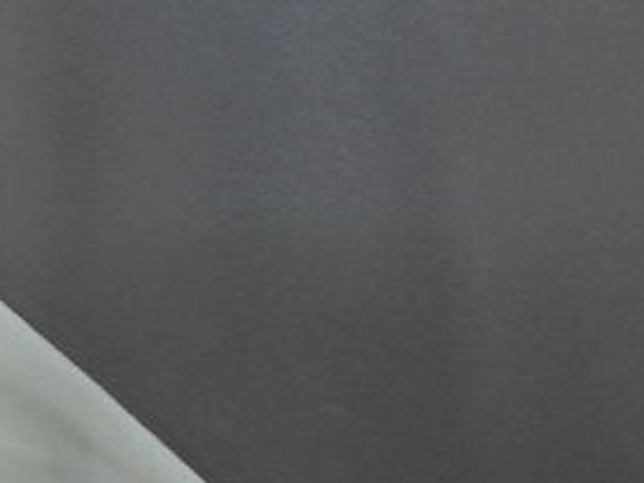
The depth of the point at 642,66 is 9.1in.
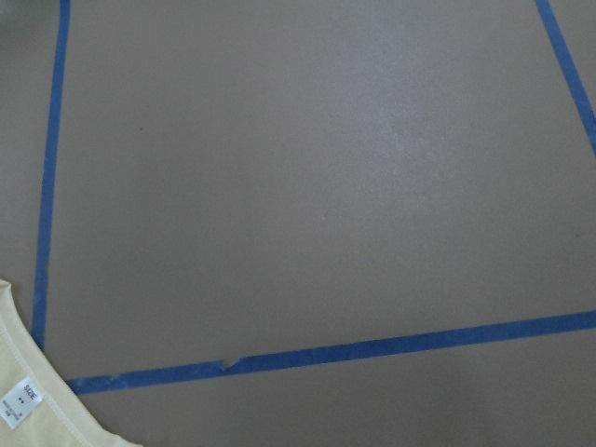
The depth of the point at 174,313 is 11.3in.
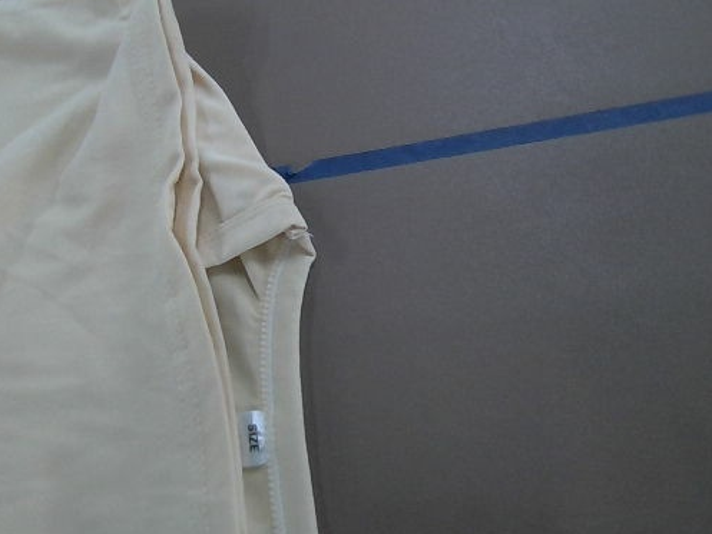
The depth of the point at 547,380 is 9.6in.
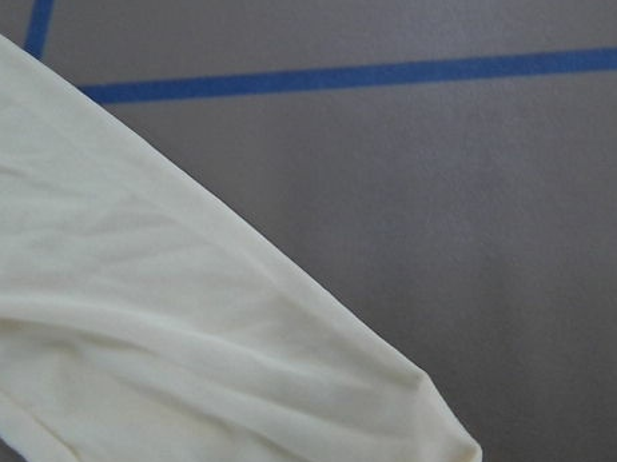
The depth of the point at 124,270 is 9.4in.
